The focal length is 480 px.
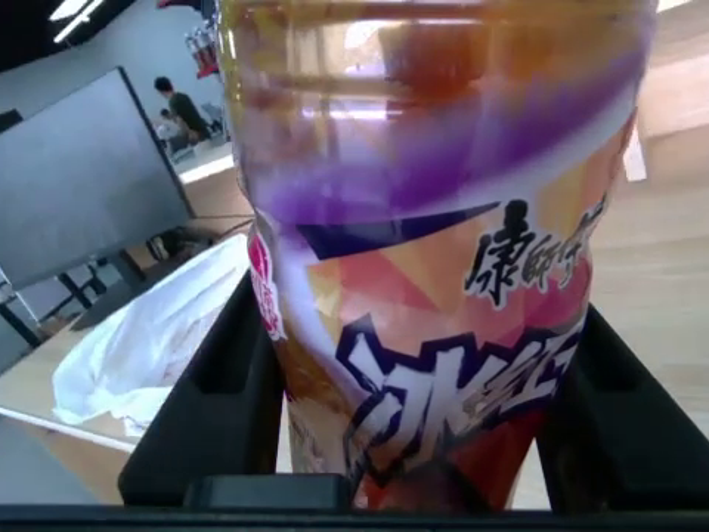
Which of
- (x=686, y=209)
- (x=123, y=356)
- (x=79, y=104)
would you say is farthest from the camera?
(x=79, y=104)

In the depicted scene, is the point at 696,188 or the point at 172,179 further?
the point at 172,179

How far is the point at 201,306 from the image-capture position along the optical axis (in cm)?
61.3

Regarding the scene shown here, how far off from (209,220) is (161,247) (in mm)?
116

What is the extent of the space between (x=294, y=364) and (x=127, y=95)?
29.57 inches

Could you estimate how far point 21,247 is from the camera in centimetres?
89.1

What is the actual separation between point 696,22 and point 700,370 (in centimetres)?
32.9

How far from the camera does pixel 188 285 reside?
0.600 m

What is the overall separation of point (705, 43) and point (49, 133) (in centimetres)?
88.4

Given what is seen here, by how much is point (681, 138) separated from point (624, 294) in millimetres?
245

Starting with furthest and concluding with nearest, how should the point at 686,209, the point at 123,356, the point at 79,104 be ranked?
the point at 79,104 → the point at 123,356 → the point at 686,209

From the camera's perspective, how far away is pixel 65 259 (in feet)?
2.866

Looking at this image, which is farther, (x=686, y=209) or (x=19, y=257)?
(x=19, y=257)

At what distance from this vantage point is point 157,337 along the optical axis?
589 millimetres

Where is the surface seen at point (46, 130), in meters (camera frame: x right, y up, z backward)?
(-0.496, 0.218, -0.760)

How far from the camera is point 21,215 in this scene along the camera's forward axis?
854 mm

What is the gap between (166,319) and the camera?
0.598m

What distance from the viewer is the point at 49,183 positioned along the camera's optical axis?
0.805 meters

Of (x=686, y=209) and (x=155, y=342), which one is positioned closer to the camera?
(x=686, y=209)

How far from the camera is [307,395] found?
8.6 cm

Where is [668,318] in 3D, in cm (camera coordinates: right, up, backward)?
(22.8, -3.8, -33.5)

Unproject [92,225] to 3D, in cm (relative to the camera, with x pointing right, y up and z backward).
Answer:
(-45.5, 7.0, -82.1)

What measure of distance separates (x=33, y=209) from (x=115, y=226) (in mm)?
169
